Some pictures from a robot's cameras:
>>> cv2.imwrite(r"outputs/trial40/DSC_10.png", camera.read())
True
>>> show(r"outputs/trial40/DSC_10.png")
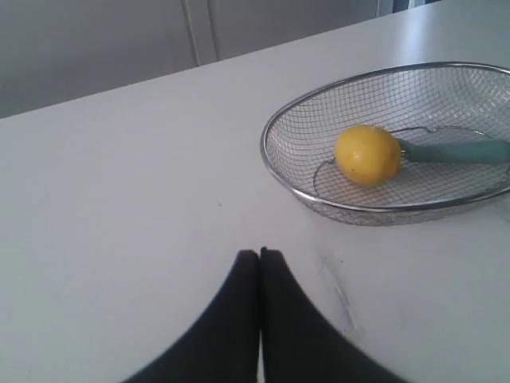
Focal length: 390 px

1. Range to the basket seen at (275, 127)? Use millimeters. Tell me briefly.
The basket seen at (275, 127) sits about 405 mm away.
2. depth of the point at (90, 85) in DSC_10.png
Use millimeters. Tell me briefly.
That's 856 mm.
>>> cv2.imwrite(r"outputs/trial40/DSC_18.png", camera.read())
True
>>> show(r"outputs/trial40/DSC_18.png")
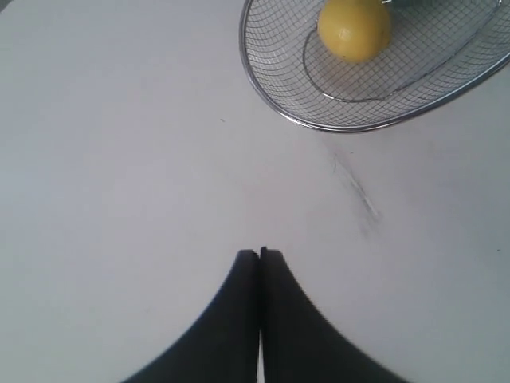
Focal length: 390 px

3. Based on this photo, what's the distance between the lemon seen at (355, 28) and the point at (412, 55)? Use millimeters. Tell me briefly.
77 mm or so.
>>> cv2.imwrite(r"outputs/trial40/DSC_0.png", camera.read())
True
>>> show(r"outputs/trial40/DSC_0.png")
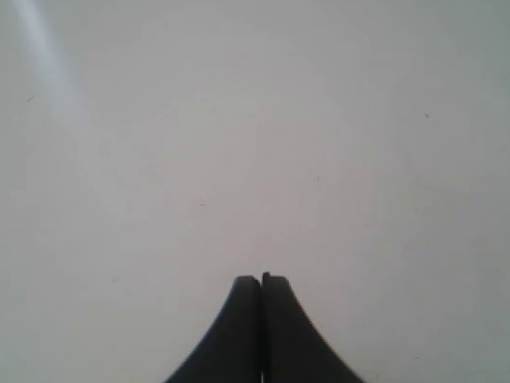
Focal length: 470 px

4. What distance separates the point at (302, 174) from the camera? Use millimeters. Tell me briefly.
Close to 345 mm.
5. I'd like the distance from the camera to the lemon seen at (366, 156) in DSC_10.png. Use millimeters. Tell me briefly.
Its depth is about 361 mm.
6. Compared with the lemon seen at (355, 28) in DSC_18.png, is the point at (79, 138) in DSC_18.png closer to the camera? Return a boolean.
false
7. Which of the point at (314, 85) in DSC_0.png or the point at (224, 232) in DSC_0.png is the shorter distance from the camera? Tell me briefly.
I'd say the point at (224, 232) in DSC_0.png.
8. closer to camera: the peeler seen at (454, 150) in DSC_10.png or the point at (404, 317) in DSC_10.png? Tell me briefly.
The point at (404, 317) in DSC_10.png is nearer the lens.
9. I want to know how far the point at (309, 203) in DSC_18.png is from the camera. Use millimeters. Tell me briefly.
Roughly 373 mm.
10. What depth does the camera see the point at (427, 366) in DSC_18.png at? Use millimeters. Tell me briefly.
I'd estimate 315 mm.
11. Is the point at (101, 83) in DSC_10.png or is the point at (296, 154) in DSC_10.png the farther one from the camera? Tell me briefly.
Farther: the point at (101, 83) in DSC_10.png
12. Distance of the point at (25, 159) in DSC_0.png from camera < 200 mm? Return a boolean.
false
